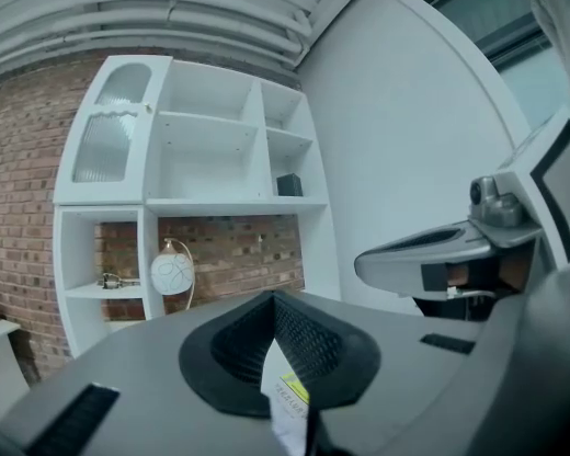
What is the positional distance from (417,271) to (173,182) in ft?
2.627

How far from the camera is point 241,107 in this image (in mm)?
773

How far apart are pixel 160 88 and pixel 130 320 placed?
96.4cm

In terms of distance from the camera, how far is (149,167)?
15.93 inches

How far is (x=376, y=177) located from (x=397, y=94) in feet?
1.518

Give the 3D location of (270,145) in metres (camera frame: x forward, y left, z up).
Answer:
(0.730, 0.067, 0.395)

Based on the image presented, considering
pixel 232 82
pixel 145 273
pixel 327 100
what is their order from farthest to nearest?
pixel 327 100
pixel 232 82
pixel 145 273

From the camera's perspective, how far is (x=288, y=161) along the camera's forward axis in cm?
91.2

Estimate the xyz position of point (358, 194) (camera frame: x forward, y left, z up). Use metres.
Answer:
(0.938, -0.441, 0.192)

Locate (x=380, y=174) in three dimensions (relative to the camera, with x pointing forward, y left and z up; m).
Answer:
(0.807, -0.520, 0.275)

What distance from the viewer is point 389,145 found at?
0.732 meters

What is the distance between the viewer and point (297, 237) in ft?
3.258

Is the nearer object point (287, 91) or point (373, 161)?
point (287, 91)

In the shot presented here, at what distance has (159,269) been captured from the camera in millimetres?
381

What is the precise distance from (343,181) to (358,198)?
0.528 ft

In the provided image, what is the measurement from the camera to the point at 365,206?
2.992 ft

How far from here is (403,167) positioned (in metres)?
0.695

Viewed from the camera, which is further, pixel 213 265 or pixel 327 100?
pixel 327 100

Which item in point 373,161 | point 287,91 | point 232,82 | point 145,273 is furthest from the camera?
point 373,161

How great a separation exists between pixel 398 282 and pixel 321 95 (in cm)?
143.3

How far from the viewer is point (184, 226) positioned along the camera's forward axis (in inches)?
26.68

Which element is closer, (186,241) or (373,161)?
(186,241)

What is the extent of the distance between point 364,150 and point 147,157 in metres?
1.034
